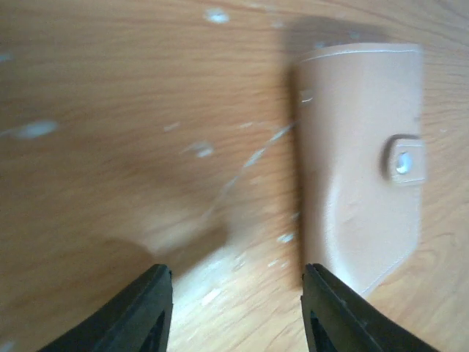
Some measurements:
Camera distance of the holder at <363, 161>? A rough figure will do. 12 centimeters
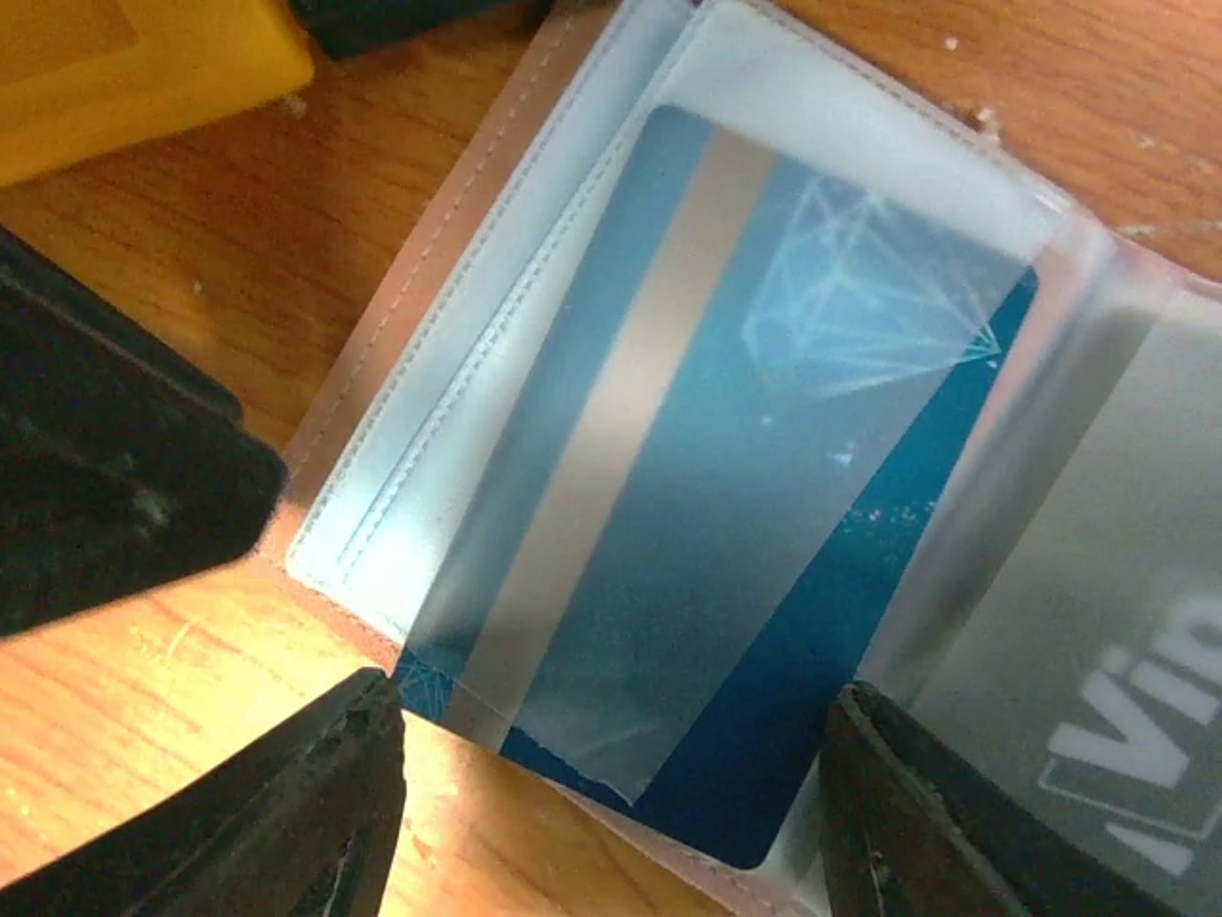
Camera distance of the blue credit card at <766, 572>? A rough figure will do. 9 centimeters
